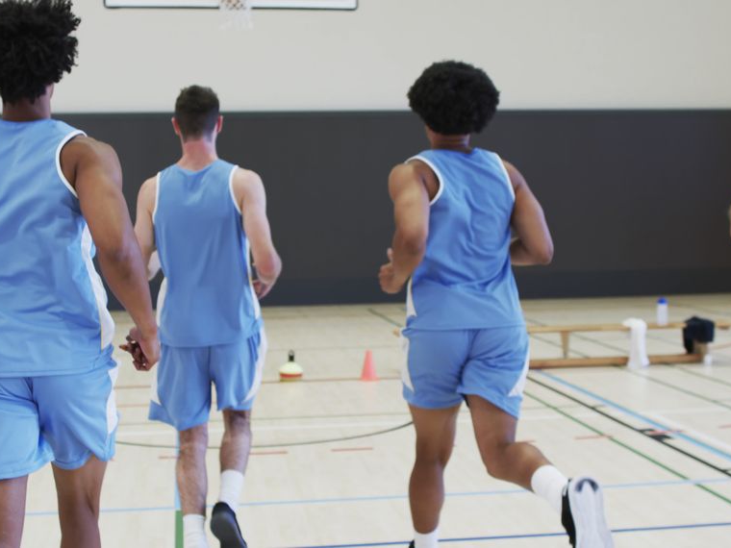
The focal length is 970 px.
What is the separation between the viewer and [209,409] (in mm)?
3431

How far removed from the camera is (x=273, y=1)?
1176 centimetres

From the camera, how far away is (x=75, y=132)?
2.14 meters

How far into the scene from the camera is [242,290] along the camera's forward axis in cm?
336

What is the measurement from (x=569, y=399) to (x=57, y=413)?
4.69m

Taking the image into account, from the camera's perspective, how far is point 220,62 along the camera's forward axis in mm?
11986

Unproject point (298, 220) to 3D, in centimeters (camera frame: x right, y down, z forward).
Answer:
(-83, -66, 1210)

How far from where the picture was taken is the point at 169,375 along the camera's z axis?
3.37 metres

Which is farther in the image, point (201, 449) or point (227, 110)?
point (227, 110)

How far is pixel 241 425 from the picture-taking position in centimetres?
348

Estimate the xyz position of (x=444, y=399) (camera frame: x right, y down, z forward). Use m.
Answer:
(0.24, 0.37, 2.90)

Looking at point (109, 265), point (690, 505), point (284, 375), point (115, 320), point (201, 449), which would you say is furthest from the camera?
point (115, 320)

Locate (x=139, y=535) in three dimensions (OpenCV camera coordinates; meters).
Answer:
(-0.88, 1.02, 3.76)

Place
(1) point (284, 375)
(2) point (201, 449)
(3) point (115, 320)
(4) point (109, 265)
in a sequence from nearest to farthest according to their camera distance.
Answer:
1. (4) point (109, 265)
2. (2) point (201, 449)
3. (1) point (284, 375)
4. (3) point (115, 320)

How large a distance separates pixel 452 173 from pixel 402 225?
0.78ft

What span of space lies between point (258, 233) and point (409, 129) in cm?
927

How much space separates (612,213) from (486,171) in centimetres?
1029

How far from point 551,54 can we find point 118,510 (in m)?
9.98

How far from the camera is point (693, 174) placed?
12940 millimetres

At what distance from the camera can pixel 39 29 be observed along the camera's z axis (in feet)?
6.88

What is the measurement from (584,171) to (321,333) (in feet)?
15.5

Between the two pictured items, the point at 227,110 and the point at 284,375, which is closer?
the point at 284,375

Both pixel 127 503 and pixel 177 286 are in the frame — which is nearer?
pixel 177 286
